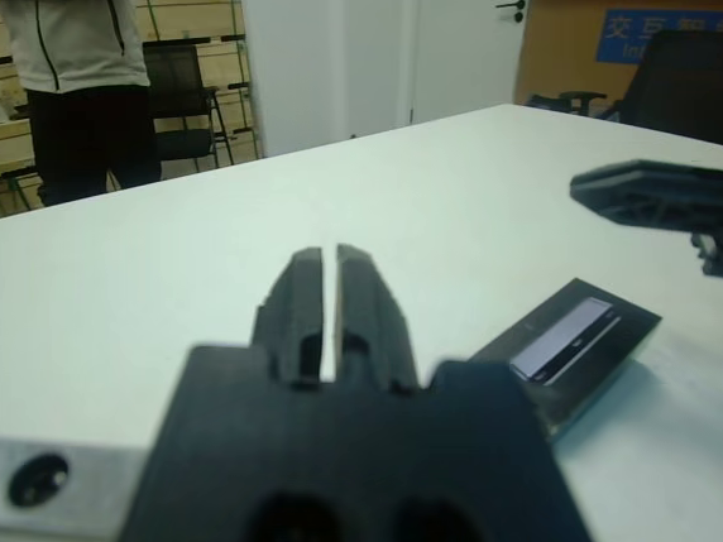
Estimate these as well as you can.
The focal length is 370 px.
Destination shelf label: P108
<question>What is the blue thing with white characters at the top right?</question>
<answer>A sign</answer>
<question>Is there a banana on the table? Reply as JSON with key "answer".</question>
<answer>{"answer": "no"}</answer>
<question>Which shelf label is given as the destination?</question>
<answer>P108</answer>
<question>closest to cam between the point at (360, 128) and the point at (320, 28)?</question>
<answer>The point at (320, 28)</answer>
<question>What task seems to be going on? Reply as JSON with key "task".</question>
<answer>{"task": "robot grippers handling a dark box on a white table"}</answer>
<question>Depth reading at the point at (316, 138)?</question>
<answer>Around 2.68 metres</answer>
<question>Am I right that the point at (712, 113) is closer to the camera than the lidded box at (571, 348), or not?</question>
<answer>No</answer>
